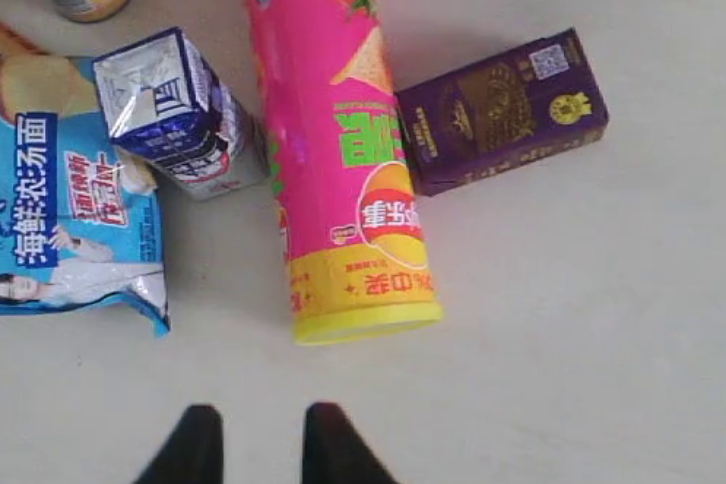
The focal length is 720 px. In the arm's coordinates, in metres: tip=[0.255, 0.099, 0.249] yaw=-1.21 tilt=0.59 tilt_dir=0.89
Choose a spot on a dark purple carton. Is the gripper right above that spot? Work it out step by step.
Dark purple carton: at (525, 104)
Where the gripper would land: (415, 401)
Gap right in the image: about 0.054 m
Gap up in the image: about 0.139 m
Image right, in the arm's axes = (cos(yaw), sin(yaw)) = (cos(-1.21), sin(-1.21)) = (0.353, -0.936)
Image up, in the arm's axes = (-sin(yaw), cos(yaw)) = (0.936, 0.353)
Move = gap right * image right + gap up * image up = 0.054 * (0.353, -0.936) + 0.139 * (0.936, 0.353) = (0.149, -0.001) m
Goal = tip + move = (0.255, 0.099) + (0.149, -0.001) = (0.404, 0.098) m
Length of the move = sqrt(0.149^2 + (-0.001)^2) = 0.149 m
Lined up (within 0.02 m)? 0.149 >= 0.02, so no
